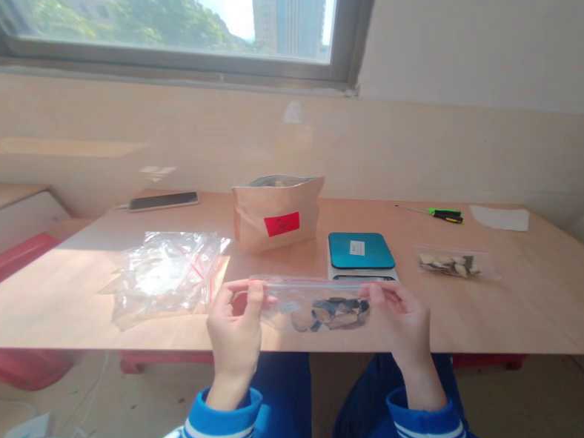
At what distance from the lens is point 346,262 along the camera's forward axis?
18.44 inches

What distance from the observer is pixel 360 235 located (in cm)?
53.5

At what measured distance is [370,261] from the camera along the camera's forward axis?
468 millimetres

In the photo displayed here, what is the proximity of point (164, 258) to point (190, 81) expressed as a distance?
1.651 feet

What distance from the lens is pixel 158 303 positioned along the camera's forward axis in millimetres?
432

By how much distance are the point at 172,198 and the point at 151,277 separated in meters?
0.358

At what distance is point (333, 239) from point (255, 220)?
18.6 centimetres

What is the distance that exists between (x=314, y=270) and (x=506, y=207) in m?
0.684

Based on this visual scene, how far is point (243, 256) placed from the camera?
1.749 feet

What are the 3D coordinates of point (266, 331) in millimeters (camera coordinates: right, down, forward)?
(-34, 223, 386)

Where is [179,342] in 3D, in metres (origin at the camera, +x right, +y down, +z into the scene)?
(-0.155, 0.232, 0.388)

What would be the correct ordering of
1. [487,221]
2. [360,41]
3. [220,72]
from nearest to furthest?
[360,41]
[220,72]
[487,221]

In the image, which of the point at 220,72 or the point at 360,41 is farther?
the point at 220,72

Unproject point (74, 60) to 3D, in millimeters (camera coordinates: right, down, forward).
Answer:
(-439, -434, 514)

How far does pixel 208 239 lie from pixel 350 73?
1.883 feet

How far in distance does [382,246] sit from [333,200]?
0.282 m

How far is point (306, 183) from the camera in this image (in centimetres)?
40.7

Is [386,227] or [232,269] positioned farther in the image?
[386,227]

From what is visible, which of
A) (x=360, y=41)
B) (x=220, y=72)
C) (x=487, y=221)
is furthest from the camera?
(x=487, y=221)

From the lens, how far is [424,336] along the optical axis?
0.260 m

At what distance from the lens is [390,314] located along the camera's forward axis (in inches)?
10.51

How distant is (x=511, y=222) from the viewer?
0.601 meters
